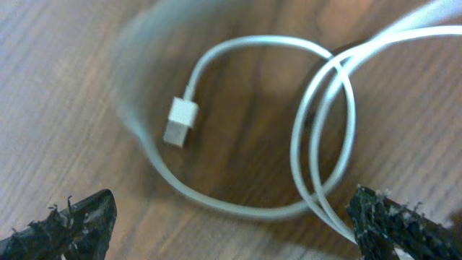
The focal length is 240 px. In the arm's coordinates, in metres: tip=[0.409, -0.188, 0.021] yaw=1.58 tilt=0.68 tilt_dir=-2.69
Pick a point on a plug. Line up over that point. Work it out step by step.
Plug: pixel (183, 110)
Where the gripper would land: (246, 205)
Error right in the picture: about -0.035 m
Error up in the picture: about 0.051 m
Picture right, in the arm's axes = (cos(yaw), sin(yaw)) = (cos(1.58), sin(1.58)) = (-0.009, 1.000)
Picture up, in the arm's axes = (-sin(yaw), cos(yaw)) = (-1.000, -0.009)
Move = error right * picture right + error up * picture up = -0.035 * (-0.009, 1.000) + 0.051 * (-1.000, -0.009) = (-0.051, -0.035) m
Goal = tip + move = (0.409, -0.188) + (-0.051, -0.035) = (0.358, -0.223) m
Length of the move = sqrt((-0.051)^2 + (-0.035)^2) = 0.062 m
Already lined up (within 0.02 m)? 0.062 >= 0.02, so no
